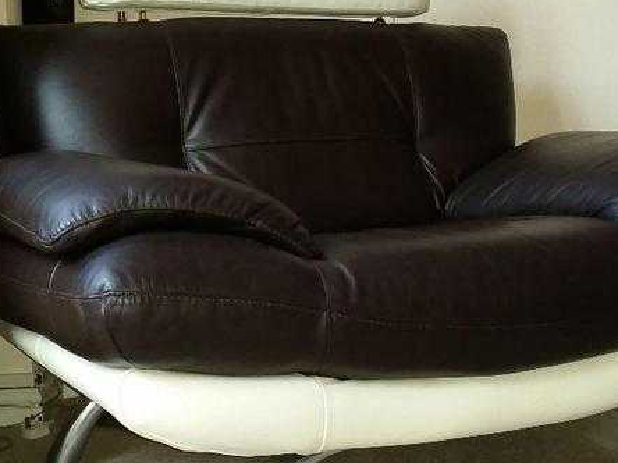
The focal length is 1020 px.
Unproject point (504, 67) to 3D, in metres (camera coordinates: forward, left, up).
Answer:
(2.20, -0.42, 0.35)

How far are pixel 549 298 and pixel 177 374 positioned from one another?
48 cm

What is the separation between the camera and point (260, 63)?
198cm

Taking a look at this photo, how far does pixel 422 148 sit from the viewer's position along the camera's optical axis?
2.06 meters

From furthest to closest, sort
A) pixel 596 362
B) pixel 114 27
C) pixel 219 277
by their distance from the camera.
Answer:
pixel 114 27
pixel 596 362
pixel 219 277

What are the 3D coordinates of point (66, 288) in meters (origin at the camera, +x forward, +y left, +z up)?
(1.19, 0.28, -0.07)

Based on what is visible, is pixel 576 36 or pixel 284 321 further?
pixel 576 36

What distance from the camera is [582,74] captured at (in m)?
2.62

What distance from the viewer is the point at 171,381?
1.17 m

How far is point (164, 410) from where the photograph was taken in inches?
45.4

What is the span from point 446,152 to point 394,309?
0.90 metres

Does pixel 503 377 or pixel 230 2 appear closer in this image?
pixel 503 377

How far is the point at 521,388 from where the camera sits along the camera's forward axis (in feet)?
4.41

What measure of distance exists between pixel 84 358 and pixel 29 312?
0.47 feet

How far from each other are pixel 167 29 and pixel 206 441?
3.25 ft

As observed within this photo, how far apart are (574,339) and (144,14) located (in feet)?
3.76

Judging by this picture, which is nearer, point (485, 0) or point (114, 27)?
point (114, 27)

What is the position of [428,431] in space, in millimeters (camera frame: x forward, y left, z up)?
(1283, -150, -253)

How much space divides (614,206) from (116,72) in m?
0.90

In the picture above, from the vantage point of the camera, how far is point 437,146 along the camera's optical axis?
6.76 feet

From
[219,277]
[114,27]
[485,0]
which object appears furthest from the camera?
[485,0]

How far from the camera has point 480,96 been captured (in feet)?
7.00

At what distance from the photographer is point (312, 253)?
4.19 feet
